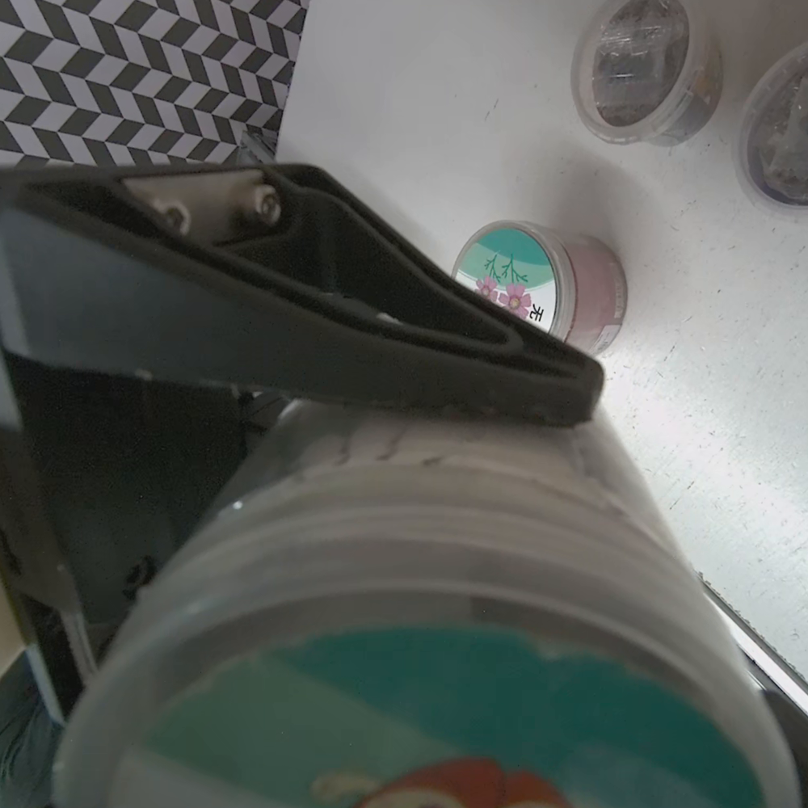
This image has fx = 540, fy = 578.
<question>Is the gripper going to be short of the flowered lid seen at x=502, y=267 even after moving 50 centimetres in the direction it points? Yes or no?</question>
<answer>No.</answer>
<question>To line the hand up with the flowered lid seen at x=502, y=267, how far left or right, and how far up or down? Use cm. No need to be exact. Spell it out.</question>
<answer>Right: four centimetres, then up: two centimetres.</answer>
